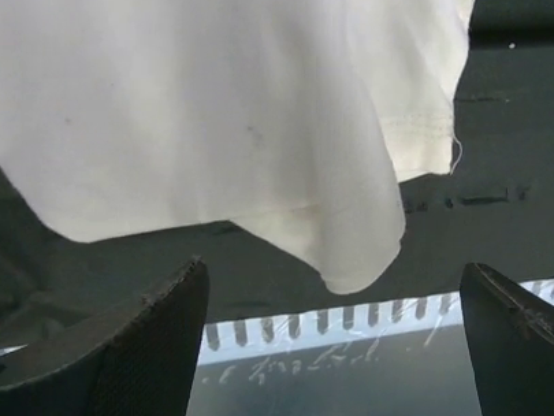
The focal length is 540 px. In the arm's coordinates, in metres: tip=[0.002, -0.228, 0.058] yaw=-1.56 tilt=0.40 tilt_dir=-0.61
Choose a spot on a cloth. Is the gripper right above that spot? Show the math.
Cloth: at (177, 52)
Spot straight below the gripper: (310, 203)
Gap right in the image ≈ -0.036 m
Gap up in the image ≈ 0.051 m
Image right, in the arm's axes = (cos(yaw), sin(yaw)) = (cos(-1.56), sin(-1.56)) = (0.011, -1.000)
Image up, in the arm's axes = (-sin(yaw), cos(yaw)) = (1.000, 0.011)
Move = gap right × image right + gap up × image up = -0.036 × (0.011, -1.000) + 0.051 × (1.000, 0.011) = (0.051, 0.037) m
Goal = tip + move = (0.002, -0.228) + (0.051, 0.037) = (0.053, -0.191) m
Distance to move = √(0.051² + 0.037²) = 0.063 m
Lined up (within 0.02 m)? 0.063 ≥ 0.02, so no
